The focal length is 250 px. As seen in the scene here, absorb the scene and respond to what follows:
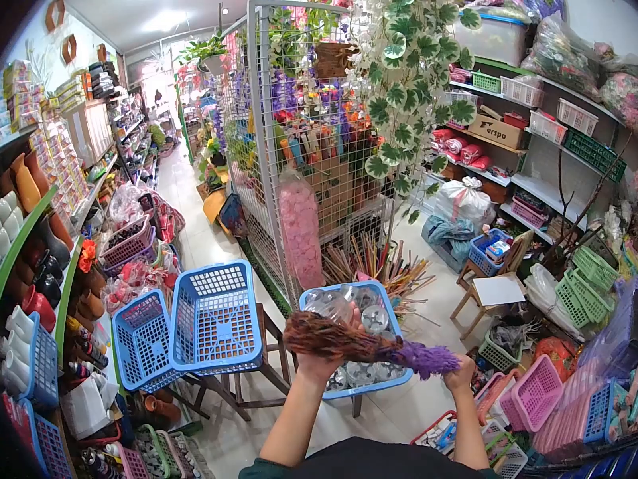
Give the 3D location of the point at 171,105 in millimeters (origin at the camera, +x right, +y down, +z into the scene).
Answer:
(-4230, -3696, 5168)

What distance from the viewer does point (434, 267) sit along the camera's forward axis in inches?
77.46

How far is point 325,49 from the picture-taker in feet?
2.19

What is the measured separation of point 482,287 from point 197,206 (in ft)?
11.28

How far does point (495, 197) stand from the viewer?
177.3cm

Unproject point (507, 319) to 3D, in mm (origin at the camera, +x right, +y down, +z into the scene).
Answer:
(1224, 536, 1187)

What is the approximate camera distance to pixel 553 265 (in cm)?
140.7

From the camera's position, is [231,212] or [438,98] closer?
[438,98]

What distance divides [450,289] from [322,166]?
58.64 inches

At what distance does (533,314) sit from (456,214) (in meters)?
1.13

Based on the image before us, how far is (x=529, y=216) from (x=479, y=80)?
1297 millimetres

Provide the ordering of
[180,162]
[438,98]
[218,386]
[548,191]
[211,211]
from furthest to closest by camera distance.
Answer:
1. [180,162]
2. [211,211]
3. [548,191]
4. [218,386]
5. [438,98]

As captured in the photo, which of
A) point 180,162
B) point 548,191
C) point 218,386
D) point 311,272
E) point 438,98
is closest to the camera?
point 438,98

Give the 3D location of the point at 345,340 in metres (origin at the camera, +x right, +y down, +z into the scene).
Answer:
(0.037, 0.146, 0.331)

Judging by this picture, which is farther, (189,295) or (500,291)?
(500,291)

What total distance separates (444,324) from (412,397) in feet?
2.15

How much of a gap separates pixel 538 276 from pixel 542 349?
1.592 ft

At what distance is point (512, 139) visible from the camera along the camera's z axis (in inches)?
56.71

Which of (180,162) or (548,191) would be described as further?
(180,162)

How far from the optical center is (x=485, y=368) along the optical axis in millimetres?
1136

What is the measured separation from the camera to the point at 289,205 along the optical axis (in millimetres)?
907

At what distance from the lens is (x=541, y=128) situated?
1.11 metres

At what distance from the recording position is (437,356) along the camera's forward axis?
371 millimetres
